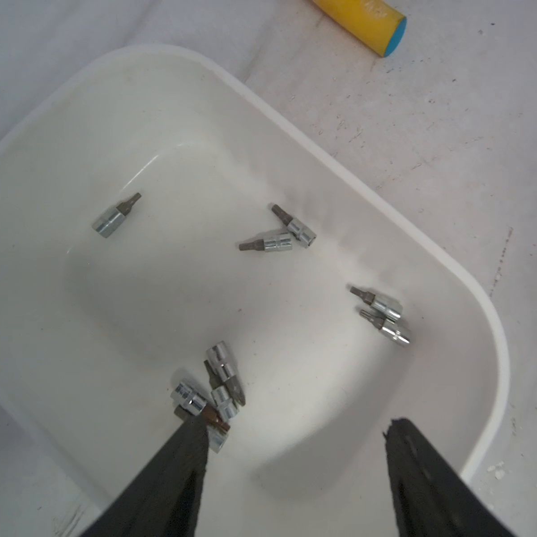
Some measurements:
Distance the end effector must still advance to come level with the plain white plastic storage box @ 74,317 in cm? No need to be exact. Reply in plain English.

Something like 9 cm.

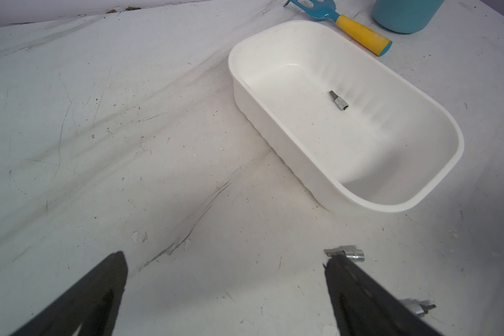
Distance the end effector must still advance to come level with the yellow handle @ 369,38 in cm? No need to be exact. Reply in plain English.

Something like 34 cm.

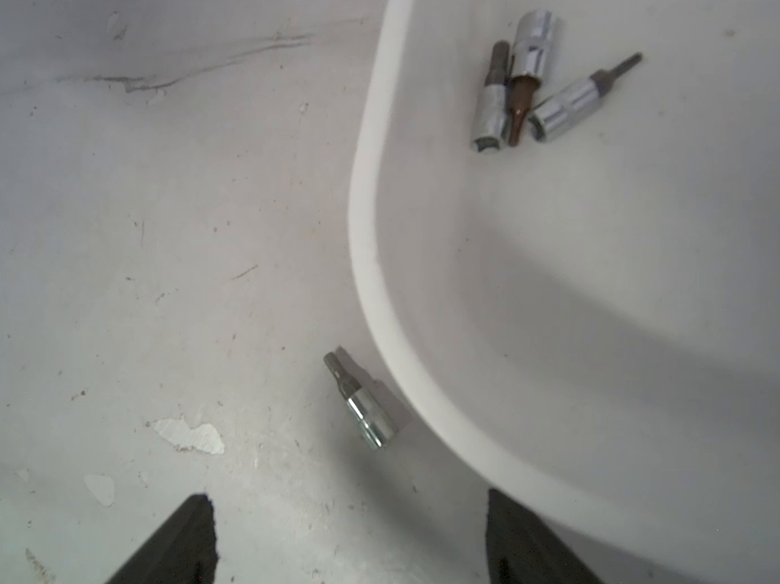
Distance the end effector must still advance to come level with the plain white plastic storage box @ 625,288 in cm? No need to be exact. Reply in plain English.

Something like 4 cm.

